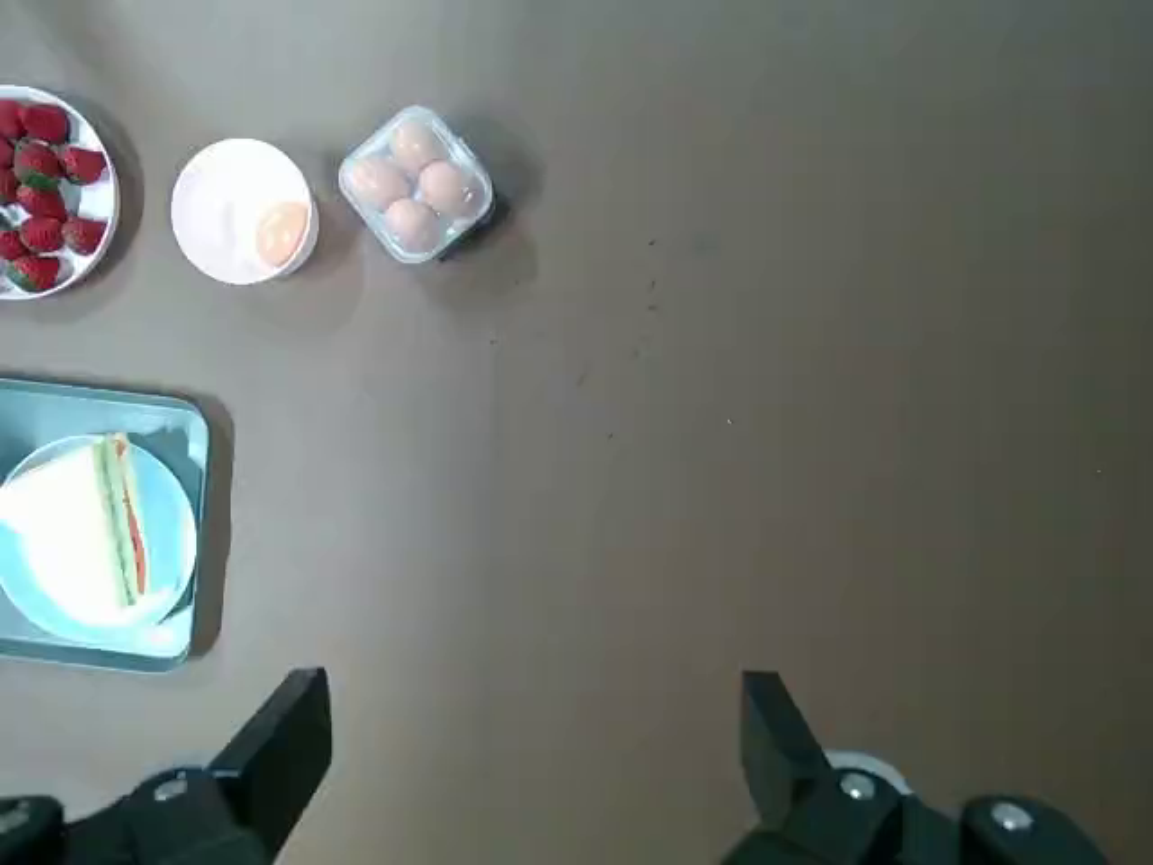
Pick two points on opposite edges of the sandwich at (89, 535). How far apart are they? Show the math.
Physical size ~ 13.6 cm
Endpoints: (55, 460), (123, 609)
Size in pixels = sqrt((123 - 55)**2 + (609 - 460)**2) = 164 px
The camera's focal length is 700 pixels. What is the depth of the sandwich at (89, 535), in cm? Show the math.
Depth = focal length * physical size / size in pixels = 700 * 13.6 / 164 = 58.0 cm
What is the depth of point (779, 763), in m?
0.111
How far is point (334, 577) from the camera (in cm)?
62.8
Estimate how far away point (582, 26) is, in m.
0.595
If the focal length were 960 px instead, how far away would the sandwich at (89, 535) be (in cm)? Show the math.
Depth = focal length * physical size / size in pixels = 960 * 13.6 / 164 = 79.6 cm
